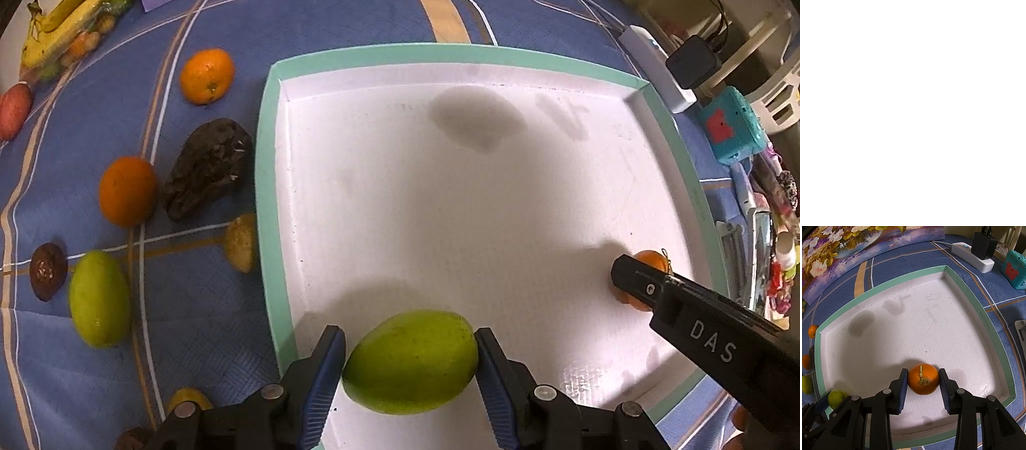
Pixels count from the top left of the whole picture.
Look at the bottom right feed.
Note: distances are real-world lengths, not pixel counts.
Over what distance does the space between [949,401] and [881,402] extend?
0.164ft

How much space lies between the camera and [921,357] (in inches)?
5.28

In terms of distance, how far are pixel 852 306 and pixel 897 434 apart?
0.719 feet

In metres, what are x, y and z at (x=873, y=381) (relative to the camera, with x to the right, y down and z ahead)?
(-0.059, 0.061, 0.134)

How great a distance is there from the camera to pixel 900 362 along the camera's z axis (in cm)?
13.6

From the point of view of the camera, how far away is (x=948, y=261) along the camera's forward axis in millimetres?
188

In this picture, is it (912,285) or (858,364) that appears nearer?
(858,364)

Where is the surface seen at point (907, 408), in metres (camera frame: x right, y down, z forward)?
(-0.010, 0.091, 0.116)

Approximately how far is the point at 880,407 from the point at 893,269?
0.800 ft

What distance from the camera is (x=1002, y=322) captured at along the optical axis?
0.128 m

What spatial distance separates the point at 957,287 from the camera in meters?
0.147

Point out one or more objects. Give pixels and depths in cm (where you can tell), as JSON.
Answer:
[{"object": "power strip", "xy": [972, 259]}, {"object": "orange", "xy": [924, 381], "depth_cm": 9.6}, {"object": "tray floor", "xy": [915, 332], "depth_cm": 14.5}]

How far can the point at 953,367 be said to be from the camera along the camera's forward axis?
12.3 centimetres

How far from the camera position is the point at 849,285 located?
211 millimetres

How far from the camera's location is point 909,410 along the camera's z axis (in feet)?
0.378

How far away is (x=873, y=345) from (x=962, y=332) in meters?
0.129

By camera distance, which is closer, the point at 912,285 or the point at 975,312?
the point at 975,312
